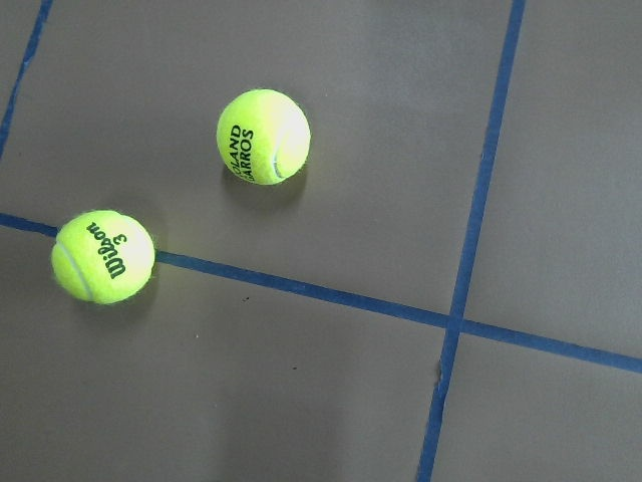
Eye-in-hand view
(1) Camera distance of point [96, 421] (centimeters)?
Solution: 36.0 centimeters
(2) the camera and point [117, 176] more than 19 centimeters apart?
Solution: Yes
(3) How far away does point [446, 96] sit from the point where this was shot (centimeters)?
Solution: 36.8 centimeters
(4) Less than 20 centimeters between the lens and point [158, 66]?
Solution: No
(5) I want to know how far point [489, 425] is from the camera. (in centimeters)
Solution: 33.6 centimeters
